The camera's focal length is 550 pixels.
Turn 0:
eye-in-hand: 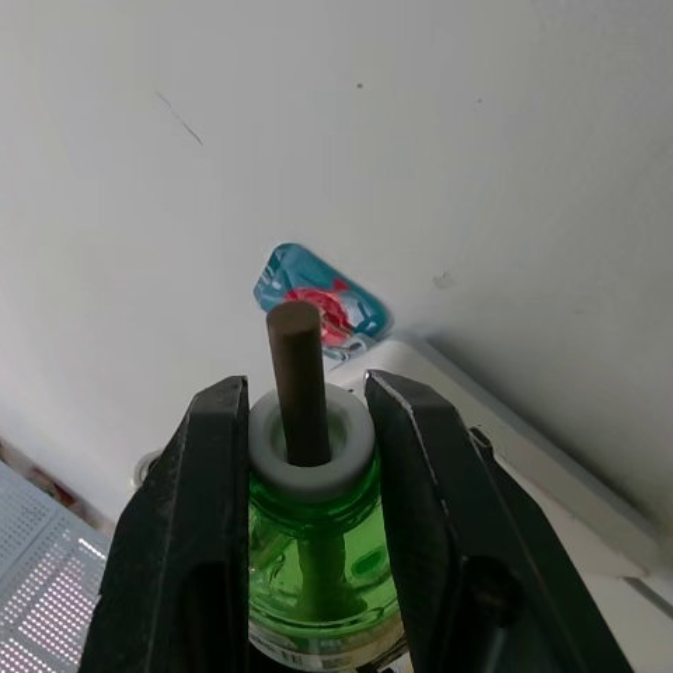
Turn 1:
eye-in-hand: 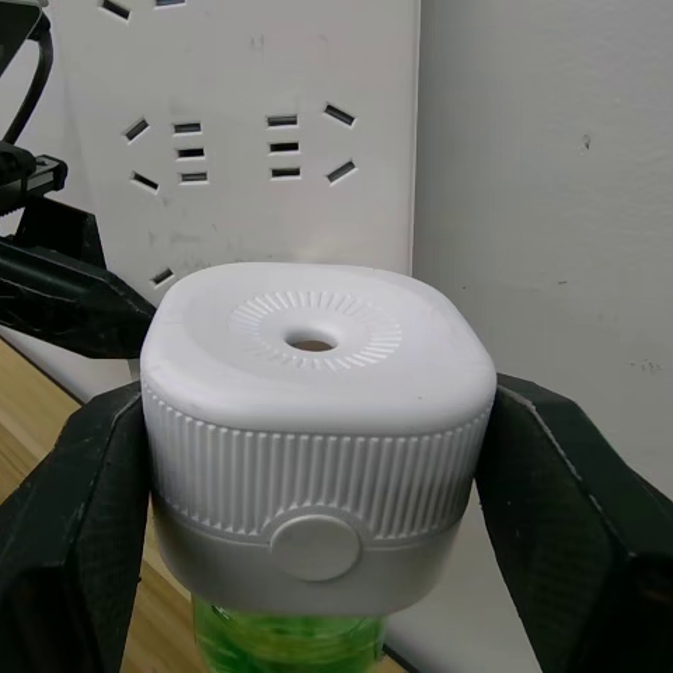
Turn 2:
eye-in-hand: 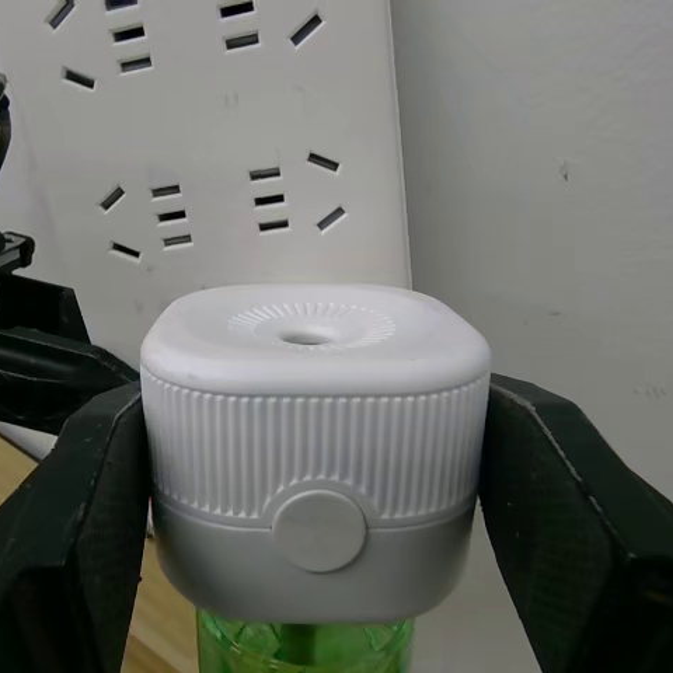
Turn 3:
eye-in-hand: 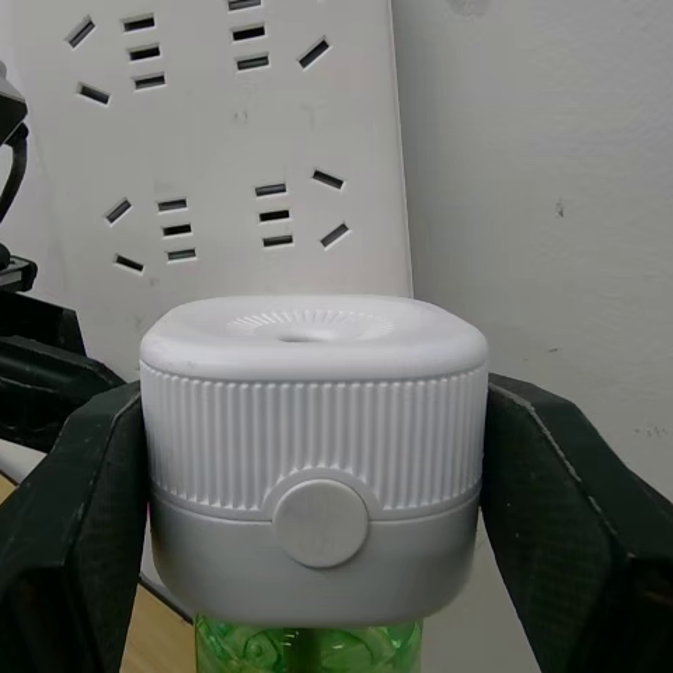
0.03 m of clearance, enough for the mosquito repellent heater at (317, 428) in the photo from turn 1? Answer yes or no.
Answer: no
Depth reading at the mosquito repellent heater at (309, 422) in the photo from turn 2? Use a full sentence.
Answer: The camera is separated from the mosquito repellent heater at (309, 422) in the photo from turn 2 by 0.073 m.
